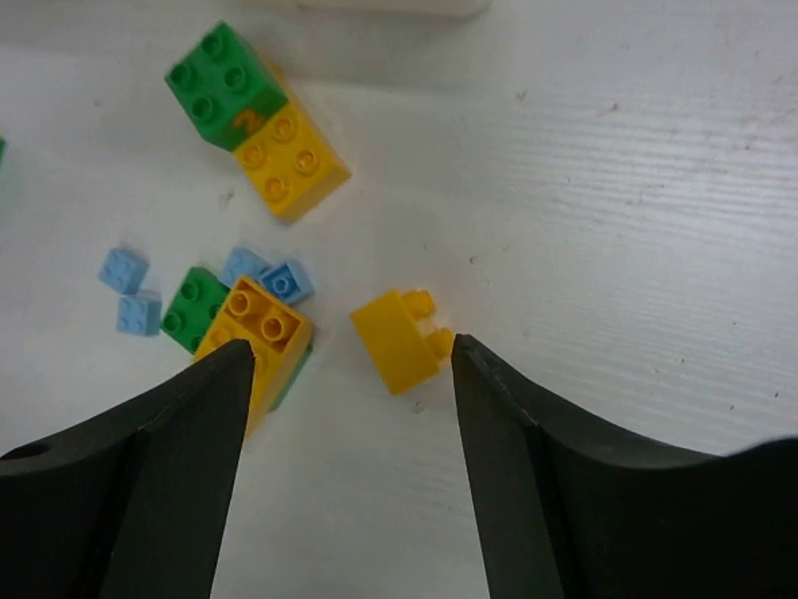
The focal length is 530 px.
The horizontal direction the green brick @ (228, 93) must move in the image to reach the yellow brick @ (408, 356) is right.
Considering only the image's vertical axis, the way the green brick @ (228, 93) lies from the yellow brick @ (408, 356) is up.
